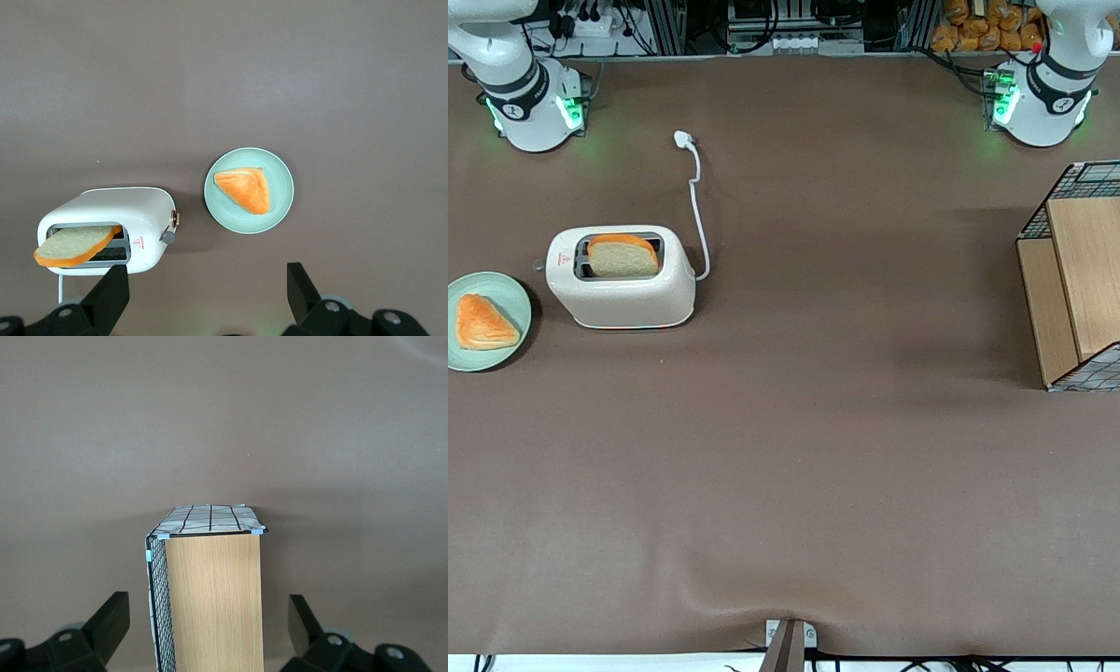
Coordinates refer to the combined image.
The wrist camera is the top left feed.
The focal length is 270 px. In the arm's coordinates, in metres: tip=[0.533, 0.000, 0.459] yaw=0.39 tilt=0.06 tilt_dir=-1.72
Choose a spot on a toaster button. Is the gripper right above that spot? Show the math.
Toaster button: pixel (167, 237)
Going straight down, the gripper lands at: (229, 155)
Offset right in the picture ≈ -0.116 m
Offset up in the picture ≈ -0.132 m
Picture right, in the arm's axes = (cos(yaw), sin(yaw)) = (cos(0.39), sin(0.39)) = (0.925, 0.380)
Picture up, in the arm's axes = (-sin(yaw), cos(yaw)) = (-0.380, 0.925)
Move = offset right × picture right + offset up × picture up = -0.116 × (0.925, 0.380) + (-0.132) × (-0.380, 0.925) = (-0.057, -0.166) m
New position = tip + move = (0.533, 0.000) + (-0.057, -0.166) = (0.476, -0.166) m
Length of the move = √((-0.057)² + (-0.166)²) = 0.176 m
Lined up (within 0.02 m)? 0.176 ≥ 0.02, so no
